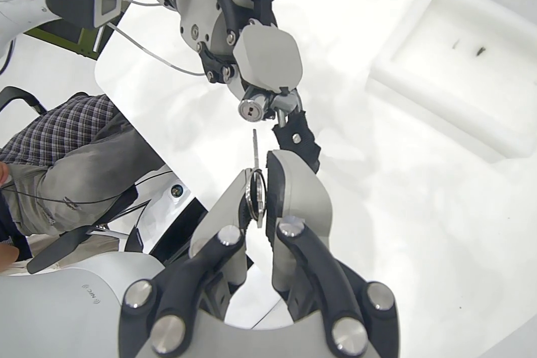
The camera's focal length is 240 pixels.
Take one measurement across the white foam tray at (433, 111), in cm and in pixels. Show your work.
Actual size ≈ 17.4 cm
Edge pixels: (446, 122), (511, 12)
Size in the image = sqrt((511 - 446)^2 + (122 - 12)^2) = 128 px
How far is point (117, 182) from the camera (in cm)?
71.4
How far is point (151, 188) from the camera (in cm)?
90.3
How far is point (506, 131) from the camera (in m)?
0.327
